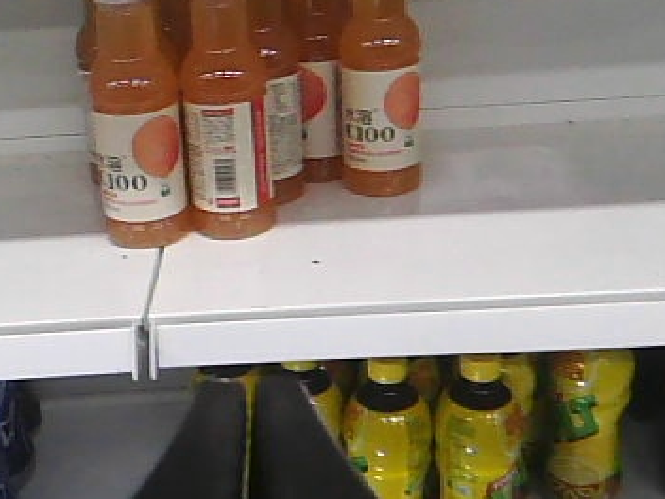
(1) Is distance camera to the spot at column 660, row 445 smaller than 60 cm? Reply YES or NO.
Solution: NO.
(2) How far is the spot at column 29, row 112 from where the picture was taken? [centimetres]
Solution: 86.4
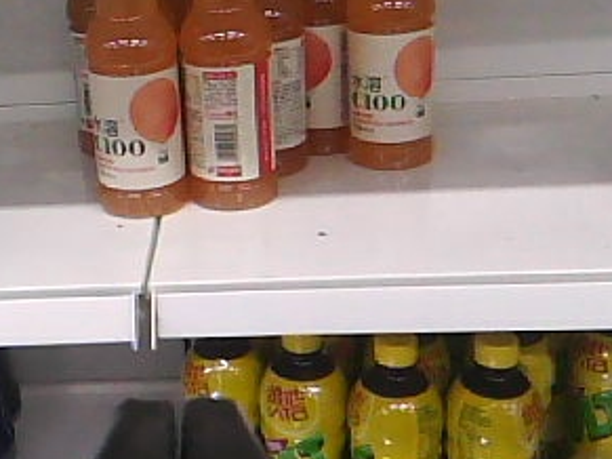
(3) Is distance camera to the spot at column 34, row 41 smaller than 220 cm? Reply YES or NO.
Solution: YES.
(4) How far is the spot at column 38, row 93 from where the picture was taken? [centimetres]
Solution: 92.0
